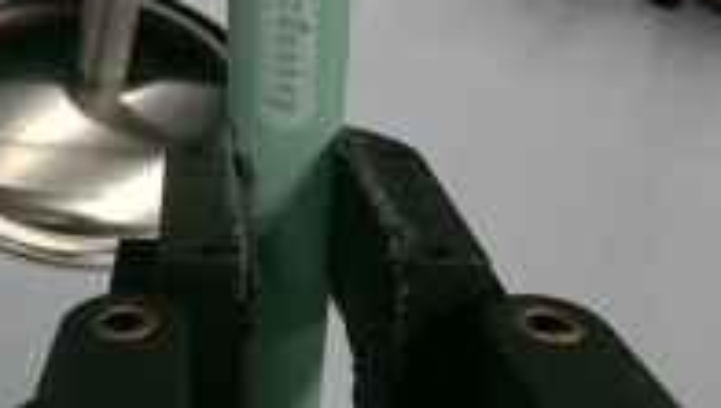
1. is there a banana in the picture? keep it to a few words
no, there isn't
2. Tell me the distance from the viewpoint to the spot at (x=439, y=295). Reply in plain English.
3.1 inches, roughly.
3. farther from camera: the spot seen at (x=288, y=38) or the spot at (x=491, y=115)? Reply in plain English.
The spot at (x=491, y=115) is the farther one.
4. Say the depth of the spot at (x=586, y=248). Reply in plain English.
It's 13.3 inches away.
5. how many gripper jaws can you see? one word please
two
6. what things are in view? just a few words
gripper, green handle, shiny metal dish or lid
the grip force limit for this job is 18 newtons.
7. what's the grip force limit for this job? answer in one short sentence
the grip force limit is 18 newtons.
